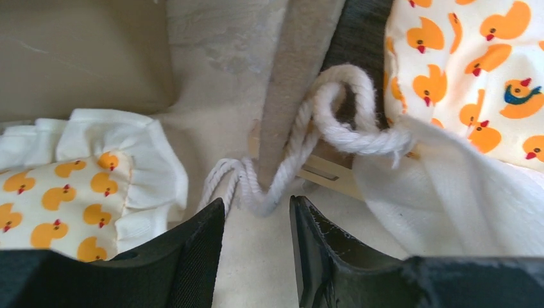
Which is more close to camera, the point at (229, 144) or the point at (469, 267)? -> point at (469, 267)
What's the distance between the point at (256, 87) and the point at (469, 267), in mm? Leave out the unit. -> 229
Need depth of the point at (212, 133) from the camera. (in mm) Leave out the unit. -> 230
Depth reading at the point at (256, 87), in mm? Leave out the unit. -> 245
